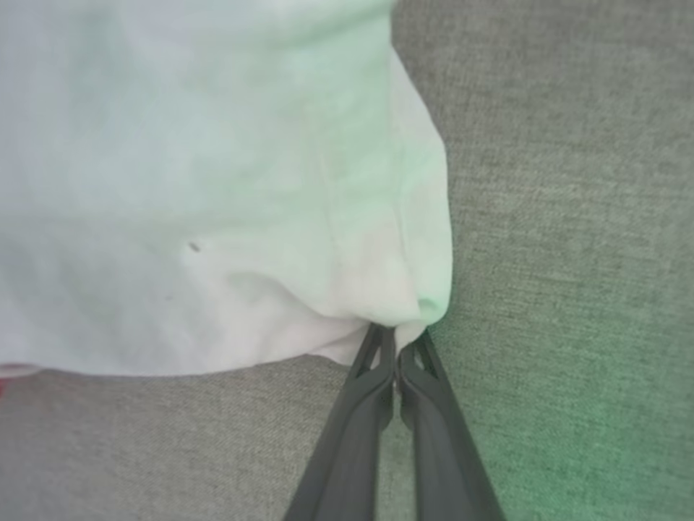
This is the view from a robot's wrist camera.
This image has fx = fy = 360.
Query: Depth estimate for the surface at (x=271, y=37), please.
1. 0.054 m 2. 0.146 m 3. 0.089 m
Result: 3.
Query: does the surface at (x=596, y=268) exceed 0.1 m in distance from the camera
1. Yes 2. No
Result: 2.
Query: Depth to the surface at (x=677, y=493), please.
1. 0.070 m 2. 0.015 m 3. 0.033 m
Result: 1.
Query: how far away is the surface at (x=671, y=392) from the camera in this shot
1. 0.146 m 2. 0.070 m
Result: 2.
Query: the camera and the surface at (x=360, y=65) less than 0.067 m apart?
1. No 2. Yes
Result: 1.
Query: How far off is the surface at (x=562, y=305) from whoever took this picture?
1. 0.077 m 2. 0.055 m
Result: 1.
